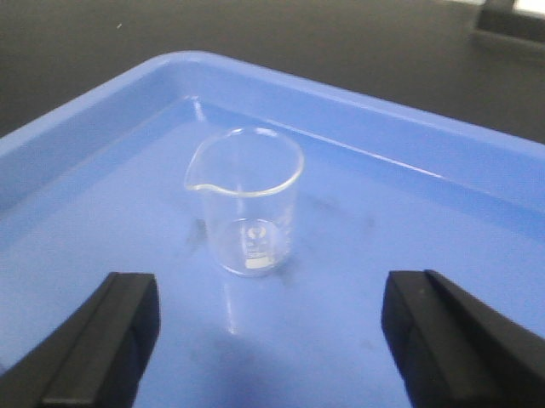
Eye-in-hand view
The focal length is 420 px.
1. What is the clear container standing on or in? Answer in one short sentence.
It is standing in a blue tray with raised edges.
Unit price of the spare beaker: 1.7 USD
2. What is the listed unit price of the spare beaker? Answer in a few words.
1.7 USD
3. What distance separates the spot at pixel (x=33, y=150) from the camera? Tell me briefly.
Somewhere near 0.247m.
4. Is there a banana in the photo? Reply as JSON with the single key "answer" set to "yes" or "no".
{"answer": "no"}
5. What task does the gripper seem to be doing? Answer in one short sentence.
It seems to be reaching to pick up a small clear beaker.
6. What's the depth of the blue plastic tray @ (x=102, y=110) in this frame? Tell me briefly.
Looks like 0.281m.
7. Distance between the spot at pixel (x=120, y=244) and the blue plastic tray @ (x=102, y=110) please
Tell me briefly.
It's about 0.104m.
